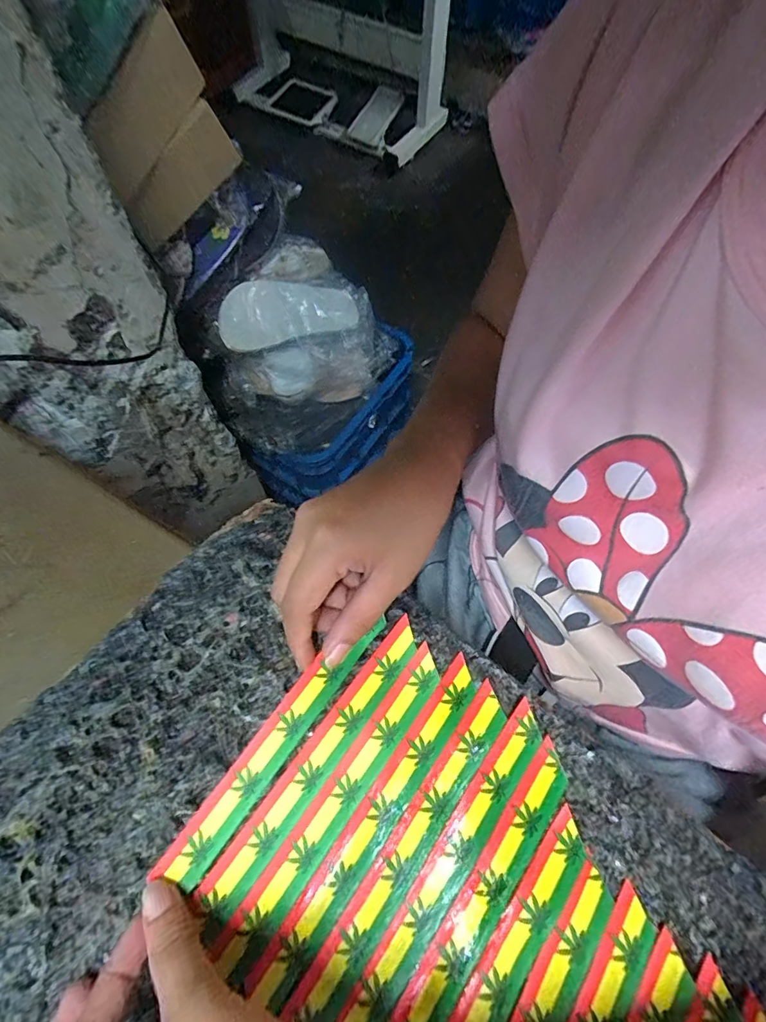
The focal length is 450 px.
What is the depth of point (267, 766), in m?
0.23
